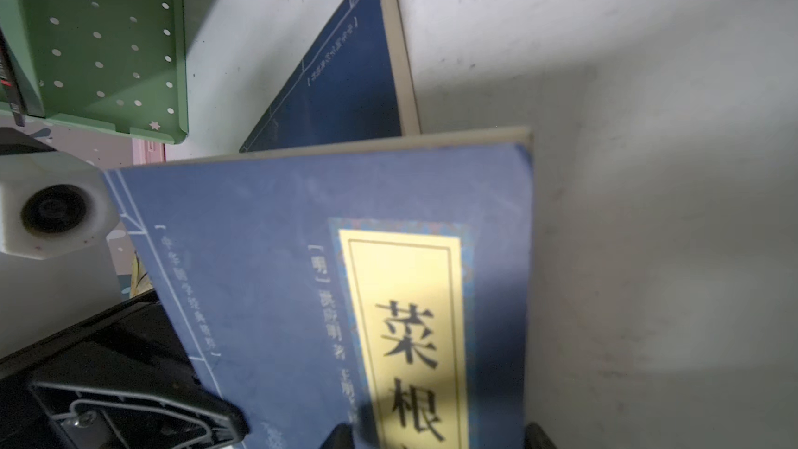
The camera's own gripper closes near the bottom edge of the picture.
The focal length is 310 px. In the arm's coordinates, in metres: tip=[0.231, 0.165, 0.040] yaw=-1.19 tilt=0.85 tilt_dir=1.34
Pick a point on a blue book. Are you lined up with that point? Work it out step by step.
Blue book: pixel (338, 263)
Going straight down, the gripper lands at: (438, 439)
Gap right in the image ≈ -0.007 m
Gap up in the image ≈ 0.050 m
Image right, in the arm's axes = (cos(yaw), sin(yaw)) = (cos(-1.19), sin(-1.19)) = (0.372, -0.928)
Image up, in the arm's axes = (-sin(yaw), cos(yaw)) = (0.928, 0.372)
Move = gap right × image right + gap up × image up = -0.007 × (0.372, -0.928) + 0.050 × (0.928, 0.372) = (0.044, 0.025) m
Goal = tip + move = (0.231, 0.165) + (0.044, 0.025) = (0.275, 0.190) m
Distance to move = √(0.044² + 0.025²) = 0.051 m
Lined up (within 0.02 m)? 0.051 ≥ 0.02, so no
